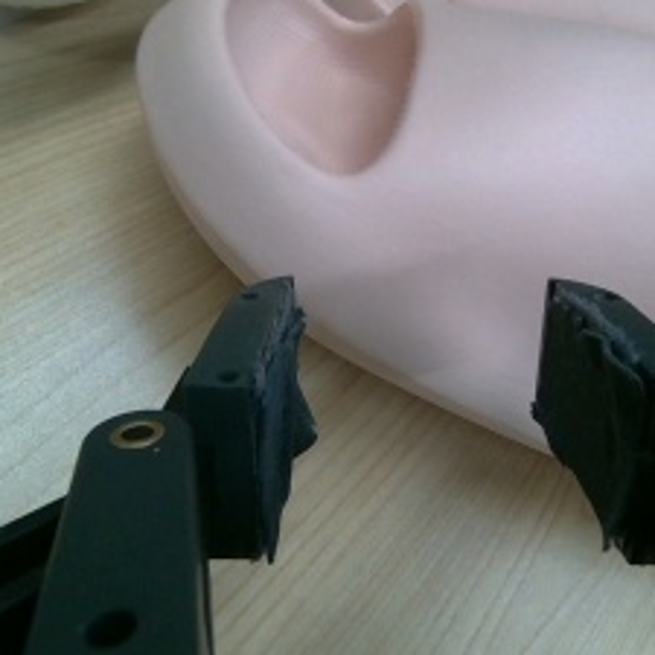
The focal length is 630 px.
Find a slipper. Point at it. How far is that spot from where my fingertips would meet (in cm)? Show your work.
Where the fingertips would meet: at (414, 331), depth ≈ 11.2 cm
Slipper: at (438, 155), depth ≈ 14.3 cm
Forward = object depth - fingertip depth = 14.3 - 11.2 = 3.1 cm
Right of the fingertips ≈ 0.8 cm
Down from the fingertips ≈ -3.9 cm
Straight-line distance = √(forward² + right² + down²) = √(3.1² + 0.8² + (-3.9)²) = 5.0 cm
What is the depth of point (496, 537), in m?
0.178
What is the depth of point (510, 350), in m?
0.145
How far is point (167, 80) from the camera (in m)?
0.151
